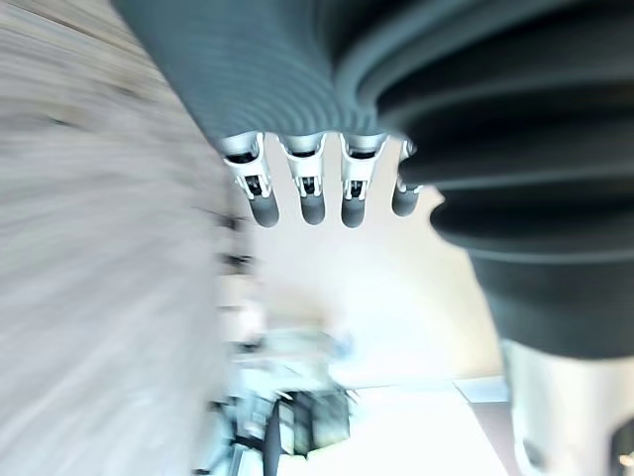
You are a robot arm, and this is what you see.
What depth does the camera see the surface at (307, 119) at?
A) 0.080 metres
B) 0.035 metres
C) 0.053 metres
A
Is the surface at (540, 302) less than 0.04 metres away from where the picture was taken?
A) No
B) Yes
A
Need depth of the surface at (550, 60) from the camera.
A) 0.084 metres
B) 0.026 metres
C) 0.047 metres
C
